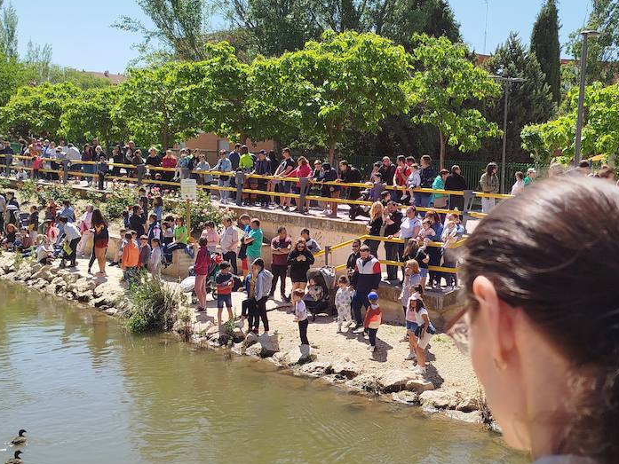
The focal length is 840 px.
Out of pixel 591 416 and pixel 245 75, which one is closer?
pixel 591 416

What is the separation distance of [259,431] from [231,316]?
4.21m

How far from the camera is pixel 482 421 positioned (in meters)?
10.7

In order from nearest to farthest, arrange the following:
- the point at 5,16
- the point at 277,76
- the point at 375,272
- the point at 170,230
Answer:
the point at 375,272 → the point at 170,230 → the point at 277,76 → the point at 5,16

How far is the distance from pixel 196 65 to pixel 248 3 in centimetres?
974

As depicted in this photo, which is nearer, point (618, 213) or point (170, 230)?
point (618, 213)

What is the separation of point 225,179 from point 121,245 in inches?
158

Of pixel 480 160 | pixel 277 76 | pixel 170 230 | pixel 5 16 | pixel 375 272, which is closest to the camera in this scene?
pixel 375 272

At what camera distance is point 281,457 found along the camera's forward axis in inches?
390

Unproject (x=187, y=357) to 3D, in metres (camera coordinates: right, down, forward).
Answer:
(-2.01, 2.12, 14.31)

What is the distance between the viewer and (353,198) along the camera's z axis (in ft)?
61.8

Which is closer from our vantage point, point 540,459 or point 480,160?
point 540,459

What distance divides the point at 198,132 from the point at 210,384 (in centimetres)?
1749

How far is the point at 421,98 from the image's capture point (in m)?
26.7

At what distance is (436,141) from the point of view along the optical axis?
3146 cm

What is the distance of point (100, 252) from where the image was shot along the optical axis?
20227mm

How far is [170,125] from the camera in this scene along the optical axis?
31588 mm

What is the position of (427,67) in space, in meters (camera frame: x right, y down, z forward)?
(4.13, -5.72, 28.97)

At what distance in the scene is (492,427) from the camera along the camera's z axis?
10.6 metres

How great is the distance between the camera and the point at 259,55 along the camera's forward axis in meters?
31.4

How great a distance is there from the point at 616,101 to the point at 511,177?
5551 mm

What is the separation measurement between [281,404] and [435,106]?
55.2 ft

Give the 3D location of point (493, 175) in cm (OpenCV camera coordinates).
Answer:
(346, -107, 1549)
